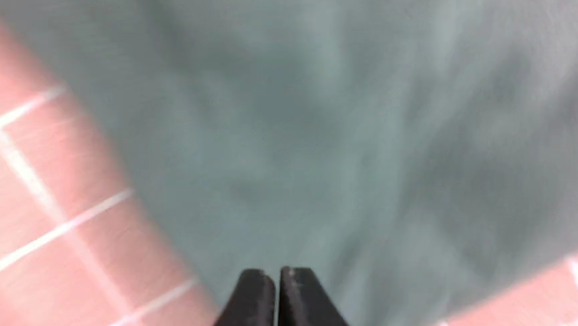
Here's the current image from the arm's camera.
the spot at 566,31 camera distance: 16.6 cm.
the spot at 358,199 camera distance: 18.6 cm.
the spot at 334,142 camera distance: 17.9 cm.
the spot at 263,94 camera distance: 17.3 cm.
